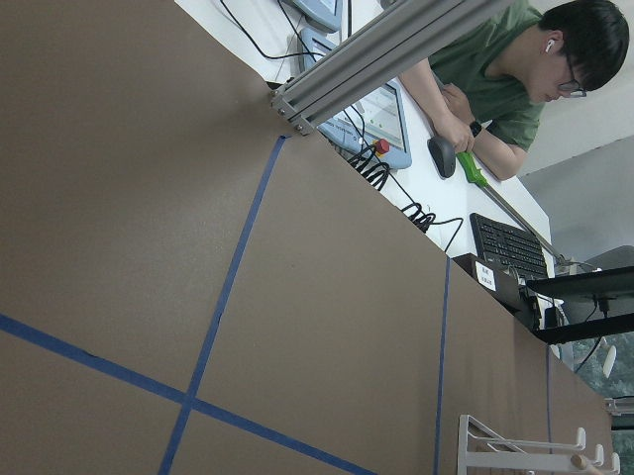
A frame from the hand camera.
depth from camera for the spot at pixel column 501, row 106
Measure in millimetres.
about 1336 millimetres
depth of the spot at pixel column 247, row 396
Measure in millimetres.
about 453 millimetres
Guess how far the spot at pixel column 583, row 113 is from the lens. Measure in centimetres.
about 219.6 centimetres
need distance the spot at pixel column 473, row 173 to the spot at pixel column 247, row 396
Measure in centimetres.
about 99.0 centimetres
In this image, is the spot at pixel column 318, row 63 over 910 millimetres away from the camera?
nope
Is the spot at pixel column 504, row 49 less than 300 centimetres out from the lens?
yep
